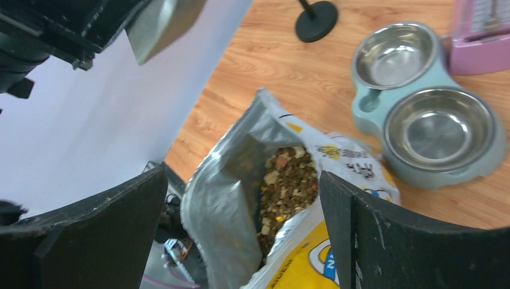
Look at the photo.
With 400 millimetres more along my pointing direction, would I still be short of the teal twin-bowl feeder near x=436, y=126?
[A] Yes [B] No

B

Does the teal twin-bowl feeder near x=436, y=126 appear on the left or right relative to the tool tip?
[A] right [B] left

A

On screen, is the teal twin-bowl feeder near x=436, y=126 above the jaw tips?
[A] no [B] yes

B

